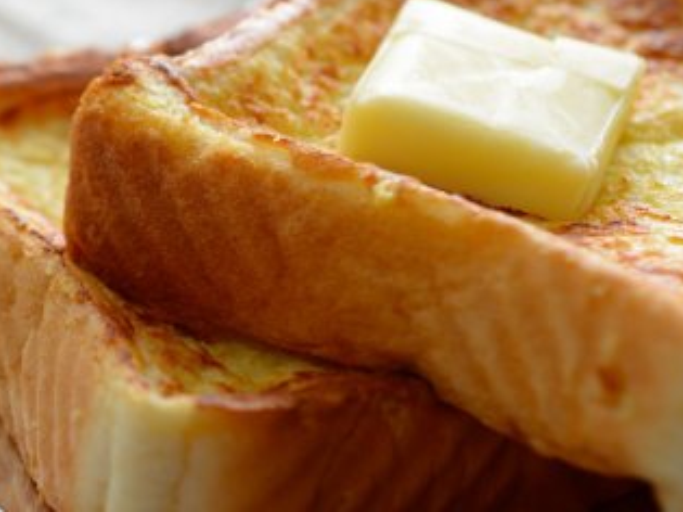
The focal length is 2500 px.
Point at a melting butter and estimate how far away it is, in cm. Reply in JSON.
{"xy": [491, 109], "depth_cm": 34.5}
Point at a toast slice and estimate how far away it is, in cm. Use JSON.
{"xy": [113, 365], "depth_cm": 33.4}
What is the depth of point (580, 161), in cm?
34.2
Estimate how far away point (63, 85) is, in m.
0.397
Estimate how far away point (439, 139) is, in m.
0.342
